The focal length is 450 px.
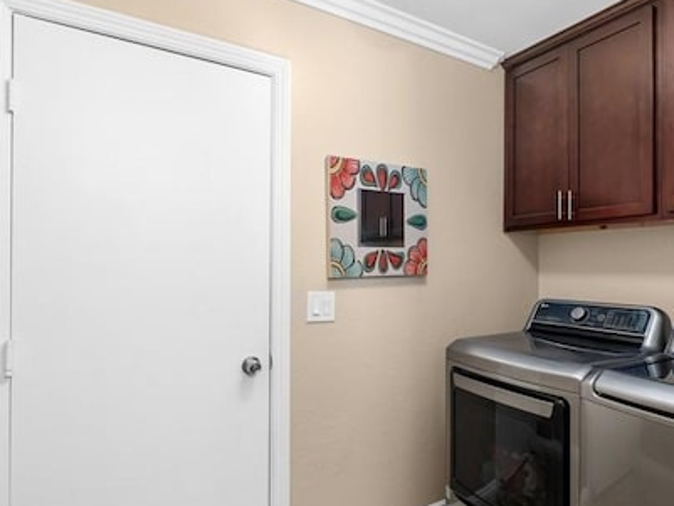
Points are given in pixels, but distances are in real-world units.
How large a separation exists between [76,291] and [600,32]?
2.29m

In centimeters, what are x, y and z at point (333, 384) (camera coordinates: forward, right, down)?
(198, 0, 58)

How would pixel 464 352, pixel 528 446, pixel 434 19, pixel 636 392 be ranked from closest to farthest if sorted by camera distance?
pixel 636 392 → pixel 528 446 → pixel 464 352 → pixel 434 19

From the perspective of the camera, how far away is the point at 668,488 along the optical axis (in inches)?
41.2

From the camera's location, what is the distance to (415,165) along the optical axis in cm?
222

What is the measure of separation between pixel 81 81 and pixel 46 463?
1196mm

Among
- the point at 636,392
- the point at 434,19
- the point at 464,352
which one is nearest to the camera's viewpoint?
the point at 636,392

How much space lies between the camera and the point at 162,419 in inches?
66.6

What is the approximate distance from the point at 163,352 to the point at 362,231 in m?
0.91

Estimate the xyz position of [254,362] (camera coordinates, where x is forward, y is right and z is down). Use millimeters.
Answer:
(1821, -304, 431)

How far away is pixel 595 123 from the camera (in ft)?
6.27

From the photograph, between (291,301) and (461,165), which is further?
(461,165)

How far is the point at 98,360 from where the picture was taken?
1618 millimetres

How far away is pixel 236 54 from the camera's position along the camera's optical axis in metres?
1.85

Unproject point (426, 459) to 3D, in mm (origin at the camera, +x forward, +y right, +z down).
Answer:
(2192, 456, 1052)

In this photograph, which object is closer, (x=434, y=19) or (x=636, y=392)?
(x=636, y=392)

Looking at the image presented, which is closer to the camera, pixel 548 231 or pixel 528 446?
pixel 528 446

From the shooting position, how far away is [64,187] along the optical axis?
1.60m

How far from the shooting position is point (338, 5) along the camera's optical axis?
6.72 feet

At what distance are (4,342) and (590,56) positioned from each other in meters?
2.45

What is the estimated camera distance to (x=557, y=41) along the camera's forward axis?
83.7 inches

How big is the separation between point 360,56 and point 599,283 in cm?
162

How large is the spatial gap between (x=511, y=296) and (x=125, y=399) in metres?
1.89
